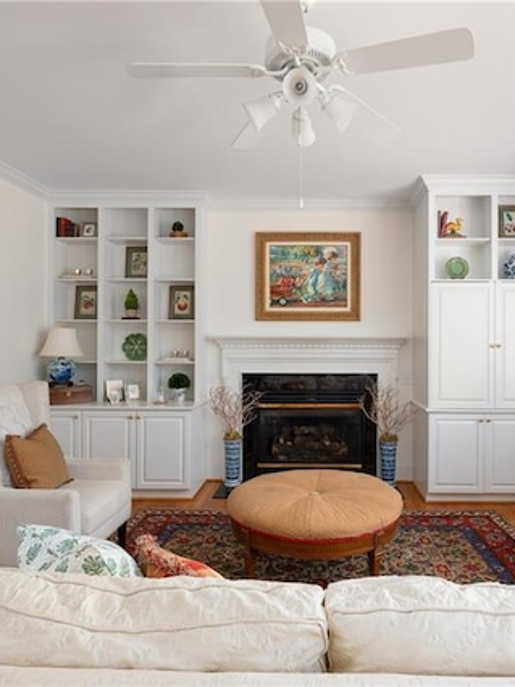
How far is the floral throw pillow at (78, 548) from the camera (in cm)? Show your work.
Opposite edges: (16, 551), (134, 560)
Physical span ~ 29.8 cm
Span in pixels = sqrt((134 - 16)**2 + (560 - 551)**2) = 118 px
Focal length ~ 450 px
Depth = focal length * physical span / span in pixels = 450 * 29.8 / 118 = 113.6 cm
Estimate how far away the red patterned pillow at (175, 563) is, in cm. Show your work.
Opposite edges: (141, 534), (222, 578)
Physical span ~ 24.5 cm
Span in pixels = sqrt((222 - 141)**2 + (578 - 534)**2) = 92 px
Depth = focal length * physical span / span in pixels = 450 * 24.5 / 92 = 119.8 cm
